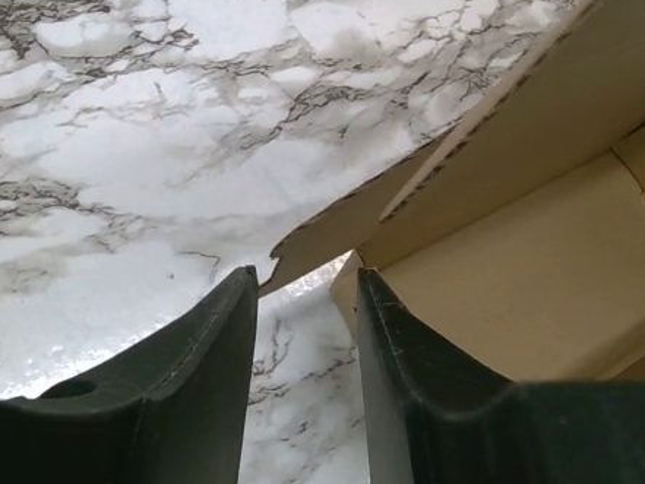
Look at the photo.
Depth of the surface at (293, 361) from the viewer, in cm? 23.5 cm.
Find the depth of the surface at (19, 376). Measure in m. 0.212 m.
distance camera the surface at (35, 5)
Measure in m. 0.249 m.
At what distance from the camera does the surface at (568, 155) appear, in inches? 9.2 in.
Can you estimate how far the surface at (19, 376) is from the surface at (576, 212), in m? 0.250 m.
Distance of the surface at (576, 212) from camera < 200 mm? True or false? False.
